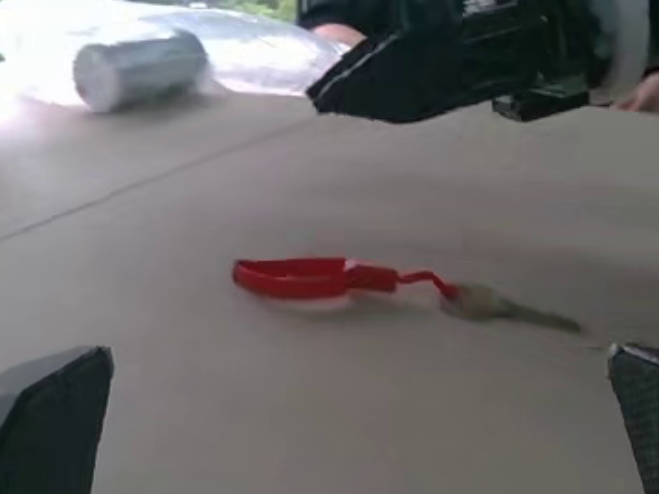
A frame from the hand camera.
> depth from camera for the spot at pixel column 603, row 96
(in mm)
Approximately 296mm.
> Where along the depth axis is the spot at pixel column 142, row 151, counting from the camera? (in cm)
Approximately 46.6cm.
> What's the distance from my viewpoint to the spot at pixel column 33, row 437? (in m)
Approximately 0.072m.
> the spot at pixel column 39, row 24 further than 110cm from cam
No.
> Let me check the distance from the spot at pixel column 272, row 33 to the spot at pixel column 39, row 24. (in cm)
Approximately 22.3cm.
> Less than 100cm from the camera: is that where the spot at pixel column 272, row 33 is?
Yes.
